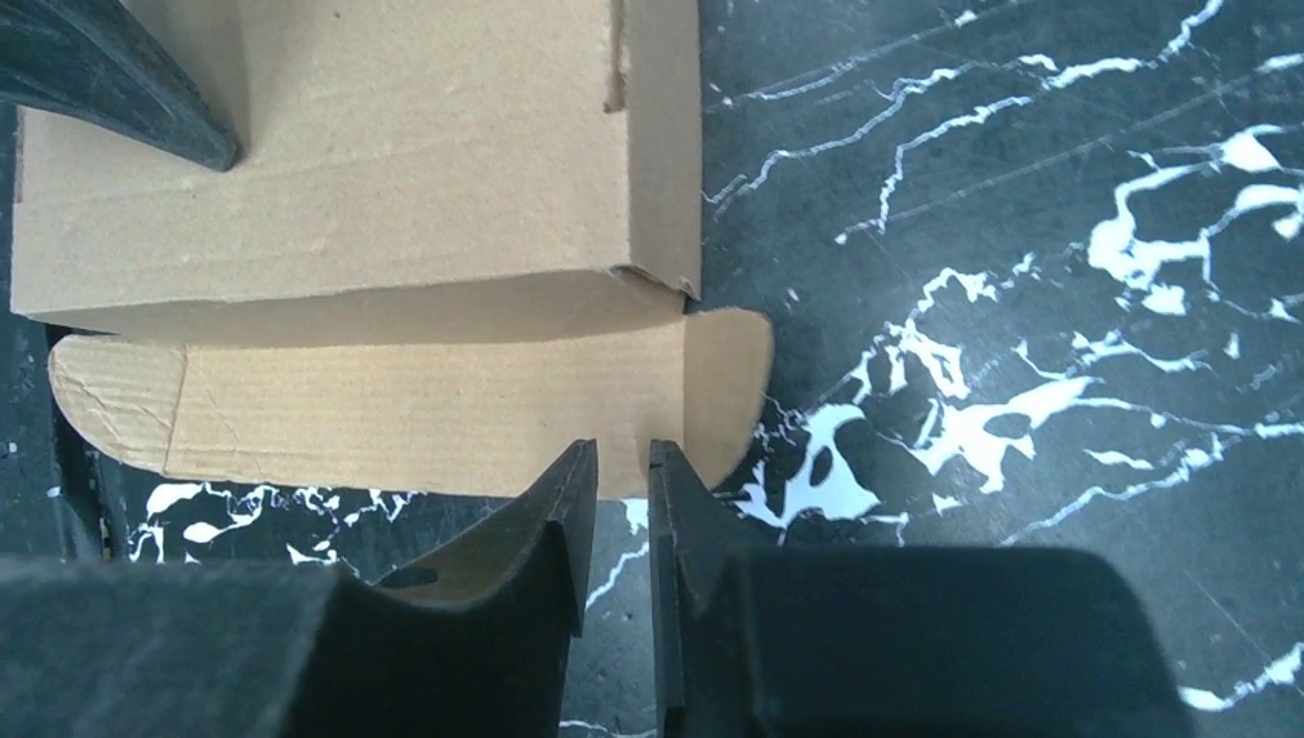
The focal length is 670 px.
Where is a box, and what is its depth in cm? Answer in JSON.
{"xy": [386, 303], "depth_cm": 15.5}
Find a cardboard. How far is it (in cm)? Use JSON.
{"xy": [446, 418], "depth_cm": 19.2}
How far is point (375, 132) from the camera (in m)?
0.145
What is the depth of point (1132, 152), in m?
0.146
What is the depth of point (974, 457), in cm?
15.3
